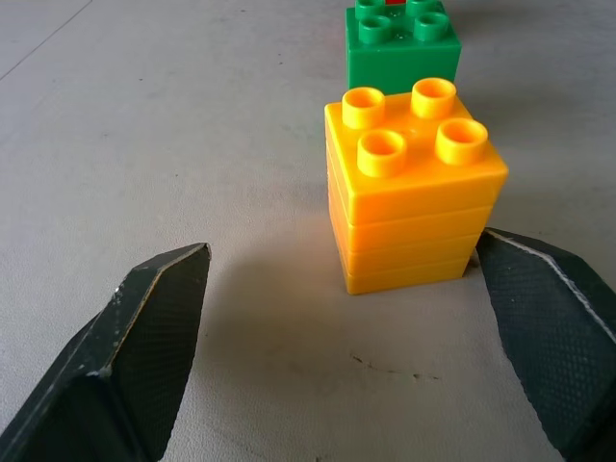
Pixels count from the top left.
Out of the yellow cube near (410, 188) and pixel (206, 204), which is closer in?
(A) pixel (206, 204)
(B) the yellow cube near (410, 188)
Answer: (B) the yellow cube near (410, 188)
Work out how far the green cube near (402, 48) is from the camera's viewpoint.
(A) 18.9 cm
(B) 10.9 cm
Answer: (B) 10.9 cm
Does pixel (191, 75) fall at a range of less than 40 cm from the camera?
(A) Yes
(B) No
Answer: (A) Yes
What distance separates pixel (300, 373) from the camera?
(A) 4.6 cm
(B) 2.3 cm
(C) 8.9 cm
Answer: (C) 8.9 cm
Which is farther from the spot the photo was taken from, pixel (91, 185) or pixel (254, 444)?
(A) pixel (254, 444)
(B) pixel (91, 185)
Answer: (B) pixel (91, 185)
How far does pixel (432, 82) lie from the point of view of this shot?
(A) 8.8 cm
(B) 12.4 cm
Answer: (A) 8.8 cm
